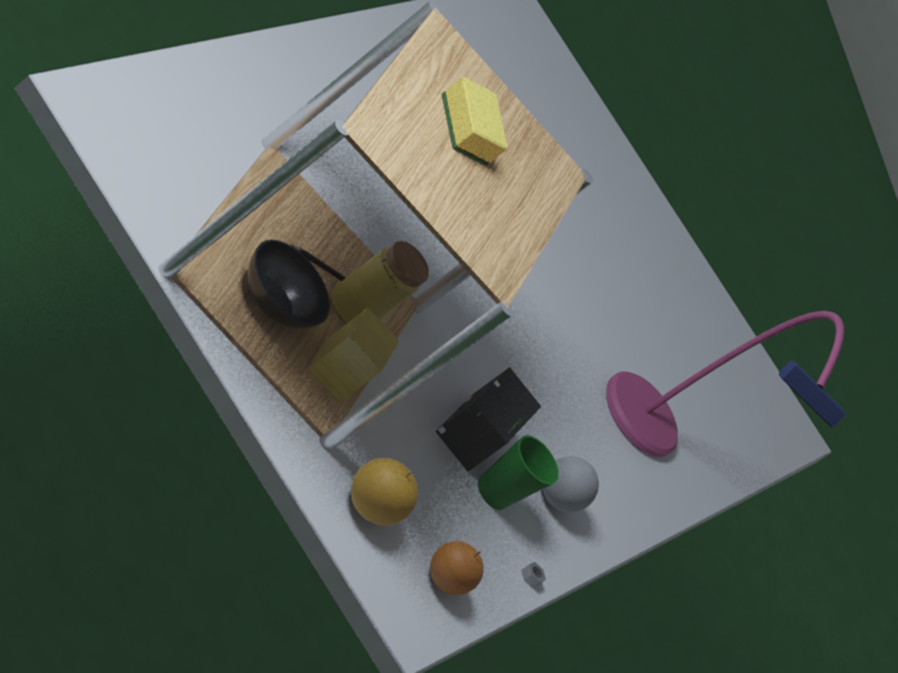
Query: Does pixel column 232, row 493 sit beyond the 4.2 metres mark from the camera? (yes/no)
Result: yes
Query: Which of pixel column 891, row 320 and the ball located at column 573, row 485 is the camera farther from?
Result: pixel column 891, row 320
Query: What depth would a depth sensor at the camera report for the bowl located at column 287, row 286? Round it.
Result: 4.0 metres
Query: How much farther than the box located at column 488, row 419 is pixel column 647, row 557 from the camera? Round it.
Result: 1.9 metres
